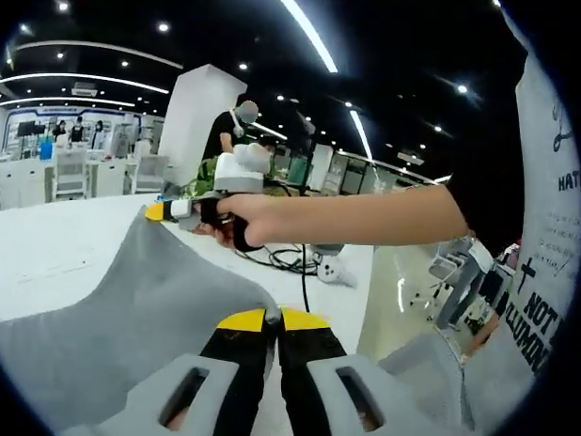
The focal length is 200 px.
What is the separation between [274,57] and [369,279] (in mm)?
3448

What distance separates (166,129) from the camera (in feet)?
9.890

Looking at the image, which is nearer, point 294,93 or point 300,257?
point 300,257

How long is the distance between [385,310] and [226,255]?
2.043 metres

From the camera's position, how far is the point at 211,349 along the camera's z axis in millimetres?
65

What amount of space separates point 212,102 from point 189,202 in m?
3.565

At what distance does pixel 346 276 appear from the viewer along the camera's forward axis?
23.24 inches

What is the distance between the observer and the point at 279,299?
0.457 m

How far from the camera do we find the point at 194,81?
8.819ft

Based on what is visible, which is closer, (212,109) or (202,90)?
(202,90)

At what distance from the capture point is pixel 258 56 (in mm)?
2509

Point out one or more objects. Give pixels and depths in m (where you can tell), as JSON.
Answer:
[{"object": "white table", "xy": [53, 248]}, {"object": "grey towel", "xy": [128, 309]}, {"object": "white plug", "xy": [332, 270], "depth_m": 0.590}]

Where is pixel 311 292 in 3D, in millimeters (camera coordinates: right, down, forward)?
(59, 204, 519)

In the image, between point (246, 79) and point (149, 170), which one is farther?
point (246, 79)

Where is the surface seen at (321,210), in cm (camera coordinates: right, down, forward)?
(3.3, -0.9, 21.2)

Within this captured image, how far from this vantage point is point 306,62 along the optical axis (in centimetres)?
252.9

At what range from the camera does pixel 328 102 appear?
3.755m

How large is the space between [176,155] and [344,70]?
3.146 metres
